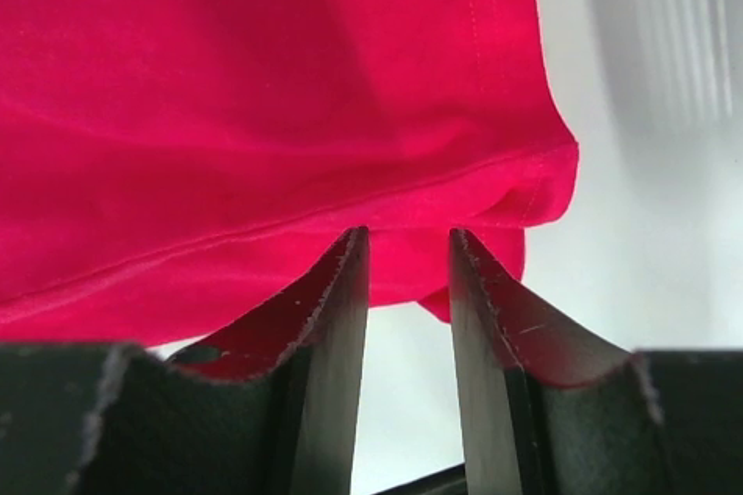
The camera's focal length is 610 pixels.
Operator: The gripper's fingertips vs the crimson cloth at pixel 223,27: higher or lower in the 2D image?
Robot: Lower
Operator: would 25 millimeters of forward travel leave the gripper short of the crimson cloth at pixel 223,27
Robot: Yes
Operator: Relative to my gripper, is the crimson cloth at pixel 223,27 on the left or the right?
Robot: Left
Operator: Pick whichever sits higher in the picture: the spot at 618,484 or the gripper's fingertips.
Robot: The gripper's fingertips
